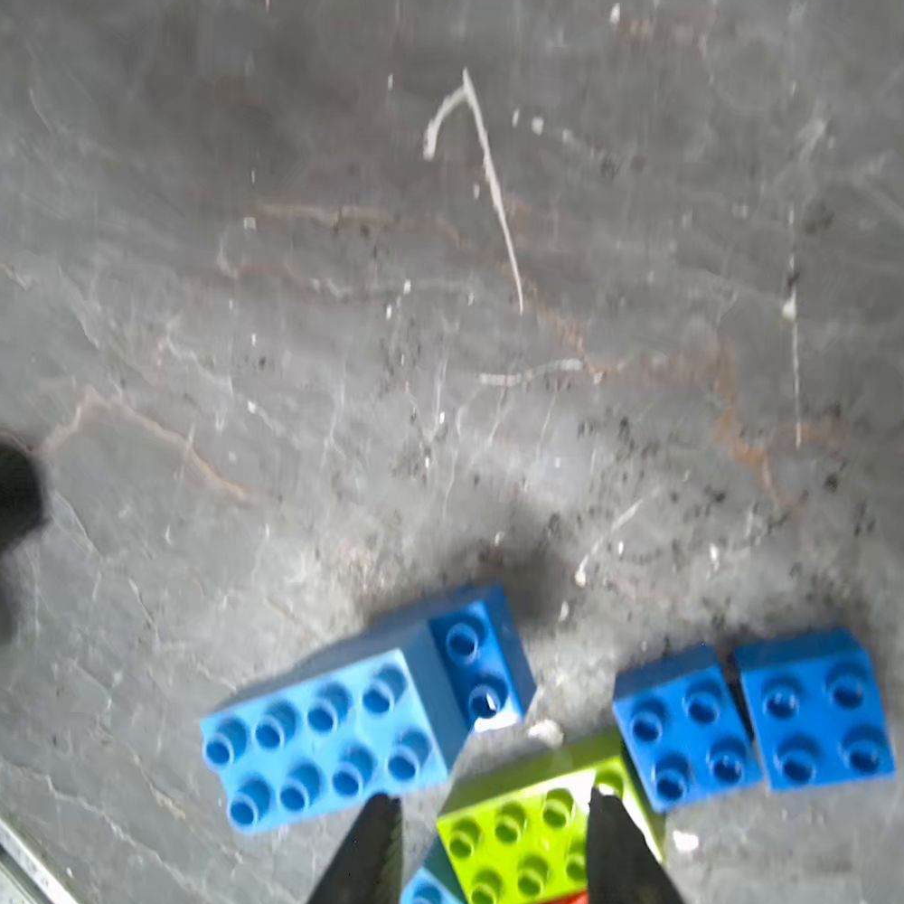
If you reflected this image in a mirror held along its side edge, would the reflection show the light blue brick located at 348,730 to the right or left of the blue toy block located at 686,734?
[A] right
[B] left

[A]

If the blue toy block located at 686,734 started tipping sideways toward the light blue brick located at 348,730, which side of the blue toy block located at 686,734, left or right as the camera sees it, would need a brace?
[A] left
[B] right

[A]

